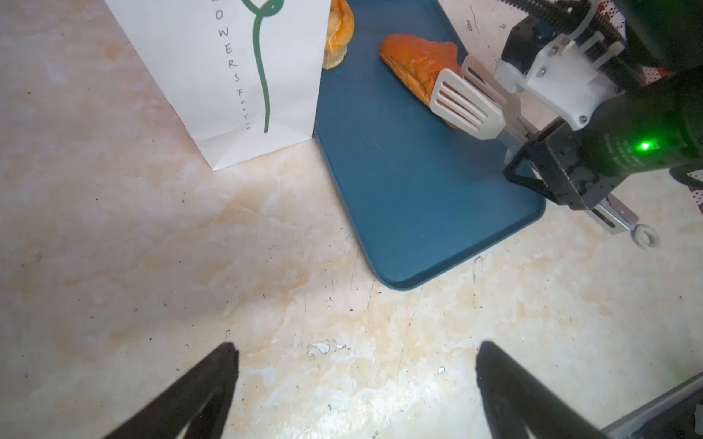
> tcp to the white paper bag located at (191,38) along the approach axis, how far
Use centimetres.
around 10.0 centimetres
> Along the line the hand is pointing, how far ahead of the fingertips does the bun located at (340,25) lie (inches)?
around 11.0 inches
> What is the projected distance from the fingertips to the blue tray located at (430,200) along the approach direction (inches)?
around 8.4 inches
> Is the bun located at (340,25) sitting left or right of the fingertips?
left
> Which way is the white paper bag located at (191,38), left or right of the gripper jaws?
left
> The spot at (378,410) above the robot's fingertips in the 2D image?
no
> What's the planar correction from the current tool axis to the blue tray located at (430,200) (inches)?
right 3.6 inches / down 1.2 inches
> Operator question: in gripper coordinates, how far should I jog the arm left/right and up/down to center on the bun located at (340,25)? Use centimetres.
left 1.5 centimetres / up 14.3 centimetres
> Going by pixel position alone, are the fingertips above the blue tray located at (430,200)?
no
